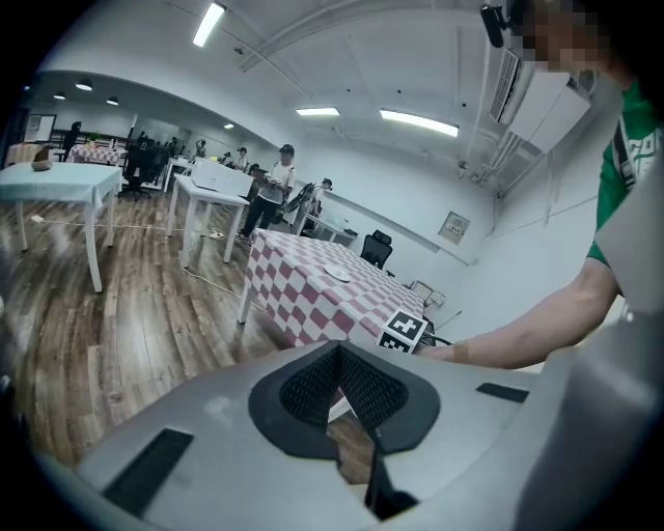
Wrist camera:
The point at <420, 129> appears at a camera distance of 2.09 meters.
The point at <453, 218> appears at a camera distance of 2.62 meters.
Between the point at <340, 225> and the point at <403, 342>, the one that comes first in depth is the point at <403, 342>.
